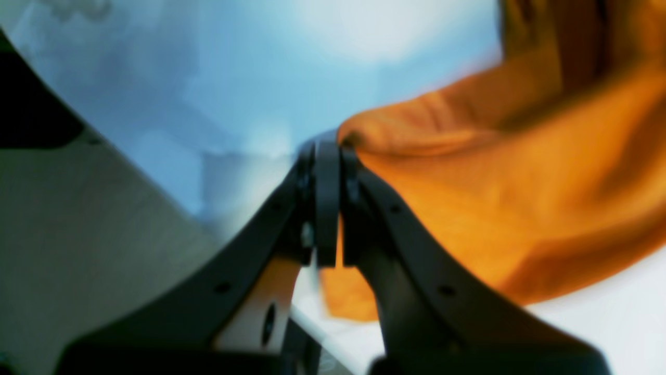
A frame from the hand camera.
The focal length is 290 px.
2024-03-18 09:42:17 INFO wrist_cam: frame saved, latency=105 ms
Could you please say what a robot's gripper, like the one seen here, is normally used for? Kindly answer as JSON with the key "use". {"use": "grasping and holding objects"}
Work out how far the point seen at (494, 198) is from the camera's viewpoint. about 15.1 centimeters
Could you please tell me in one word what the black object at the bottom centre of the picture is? Gripper
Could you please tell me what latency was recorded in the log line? It was 105 ms.
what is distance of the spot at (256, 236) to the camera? about 7.3 centimeters
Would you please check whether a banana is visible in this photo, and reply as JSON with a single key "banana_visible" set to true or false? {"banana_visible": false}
